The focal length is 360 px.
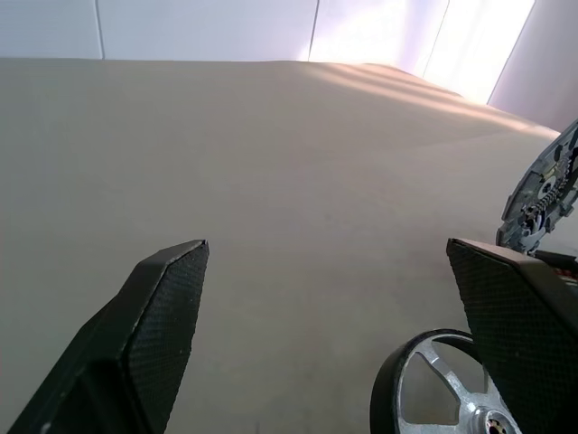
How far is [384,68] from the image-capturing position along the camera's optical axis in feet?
2.722

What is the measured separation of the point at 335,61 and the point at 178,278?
0.781m

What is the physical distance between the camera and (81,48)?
490mm

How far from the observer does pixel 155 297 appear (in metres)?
0.068

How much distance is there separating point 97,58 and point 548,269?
600 millimetres

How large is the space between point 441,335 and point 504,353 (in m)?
0.079

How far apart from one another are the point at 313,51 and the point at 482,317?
740 millimetres

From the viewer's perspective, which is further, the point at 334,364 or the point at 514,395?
the point at 334,364

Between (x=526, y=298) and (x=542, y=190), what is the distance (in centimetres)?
16.1

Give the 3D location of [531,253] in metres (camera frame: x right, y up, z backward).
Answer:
(0.150, -0.021, -0.220)

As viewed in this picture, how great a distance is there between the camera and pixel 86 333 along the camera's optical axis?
62mm

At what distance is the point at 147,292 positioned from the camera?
0.068 m

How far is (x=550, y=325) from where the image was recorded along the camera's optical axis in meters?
0.063

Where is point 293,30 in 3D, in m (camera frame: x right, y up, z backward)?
(0.006, 0.363, -0.675)

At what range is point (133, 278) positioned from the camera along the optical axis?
0.237 ft

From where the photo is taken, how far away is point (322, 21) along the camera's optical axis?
2.290 feet

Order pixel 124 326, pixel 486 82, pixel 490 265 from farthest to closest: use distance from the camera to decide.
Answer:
pixel 486 82 → pixel 490 265 → pixel 124 326

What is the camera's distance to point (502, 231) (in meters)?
0.194

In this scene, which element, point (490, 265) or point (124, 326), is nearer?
point (124, 326)

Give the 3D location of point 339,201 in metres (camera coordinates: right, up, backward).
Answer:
(0.040, 0.015, -0.297)

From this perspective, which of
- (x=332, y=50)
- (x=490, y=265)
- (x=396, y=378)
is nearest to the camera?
(x=490, y=265)

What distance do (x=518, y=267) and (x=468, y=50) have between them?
1.033 m

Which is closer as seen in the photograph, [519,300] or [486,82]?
[519,300]
